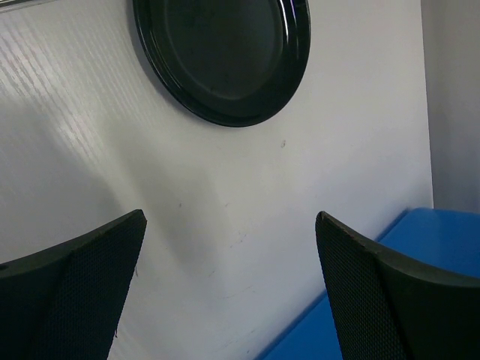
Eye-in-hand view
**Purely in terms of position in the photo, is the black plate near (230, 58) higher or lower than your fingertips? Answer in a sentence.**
The black plate near (230, 58) is higher in the photo.

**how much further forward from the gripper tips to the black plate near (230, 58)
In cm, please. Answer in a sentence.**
The black plate near (230, 58) lies ahead of the gripper tips, along the gripper axis, by 13.6 centimetres.

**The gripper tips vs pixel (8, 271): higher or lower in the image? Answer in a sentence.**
The gripper tips are higher in the image.

